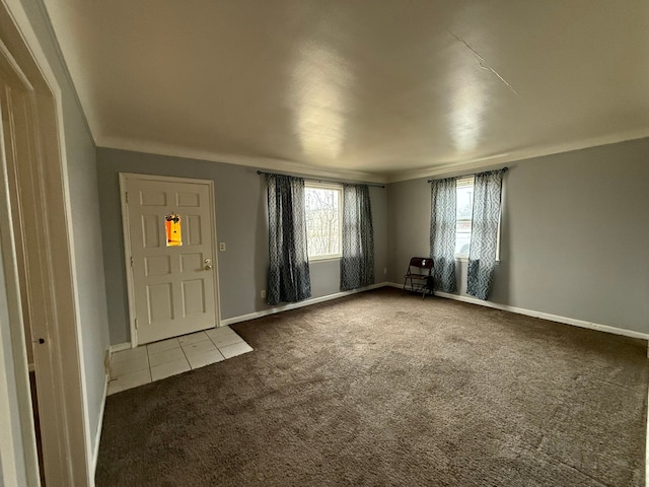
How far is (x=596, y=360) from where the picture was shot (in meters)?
2.65

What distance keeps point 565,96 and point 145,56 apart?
291 centimetres

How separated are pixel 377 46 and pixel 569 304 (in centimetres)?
396

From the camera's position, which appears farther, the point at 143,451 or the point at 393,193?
the point at 393,193

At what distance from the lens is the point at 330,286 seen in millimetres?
4906

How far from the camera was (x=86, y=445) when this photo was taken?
137cm

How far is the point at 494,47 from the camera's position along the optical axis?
152 centimetres

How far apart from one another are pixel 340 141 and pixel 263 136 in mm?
865

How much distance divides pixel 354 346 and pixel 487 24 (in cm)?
286

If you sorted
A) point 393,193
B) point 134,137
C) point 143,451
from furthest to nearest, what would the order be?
point 393,193 → point 134,137 → point 143,451

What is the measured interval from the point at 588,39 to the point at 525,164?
2707mm

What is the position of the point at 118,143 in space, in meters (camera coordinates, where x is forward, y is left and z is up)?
(2.95, 2.20, 1.07)

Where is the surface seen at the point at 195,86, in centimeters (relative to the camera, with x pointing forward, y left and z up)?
(190, 89, 108)

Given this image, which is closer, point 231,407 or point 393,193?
point 231,407

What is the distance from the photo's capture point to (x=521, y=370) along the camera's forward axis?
253cm

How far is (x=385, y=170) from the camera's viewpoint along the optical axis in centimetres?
507

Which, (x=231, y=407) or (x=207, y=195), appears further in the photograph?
(x=207, y=195)

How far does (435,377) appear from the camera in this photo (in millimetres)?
2441

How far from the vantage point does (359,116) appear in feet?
8.01

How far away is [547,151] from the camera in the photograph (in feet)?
11.7

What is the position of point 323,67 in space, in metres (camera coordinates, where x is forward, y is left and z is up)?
(1.69, 0.00, 1.08)

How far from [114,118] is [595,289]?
5.43m

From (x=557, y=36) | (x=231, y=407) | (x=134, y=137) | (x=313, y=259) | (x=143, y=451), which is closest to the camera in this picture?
(x=557, y=36)
